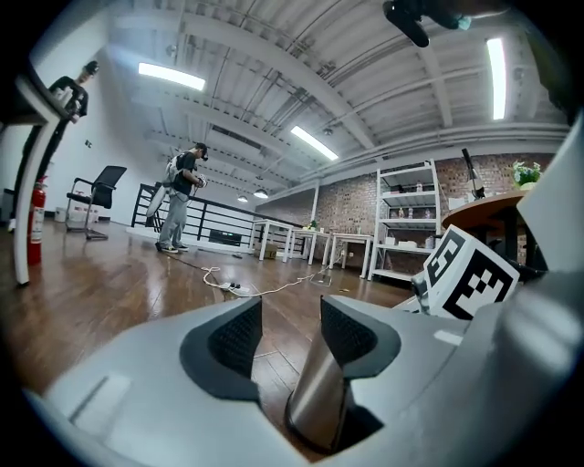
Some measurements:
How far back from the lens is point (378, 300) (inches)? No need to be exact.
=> I'd say 44 inches.
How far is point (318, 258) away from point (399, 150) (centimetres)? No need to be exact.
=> Roughly 336 centimetres.
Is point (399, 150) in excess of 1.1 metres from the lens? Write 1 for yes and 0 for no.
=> 1
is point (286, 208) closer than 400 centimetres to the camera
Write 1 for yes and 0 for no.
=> 0
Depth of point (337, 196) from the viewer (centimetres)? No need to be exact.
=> It's 375 centimetres away.
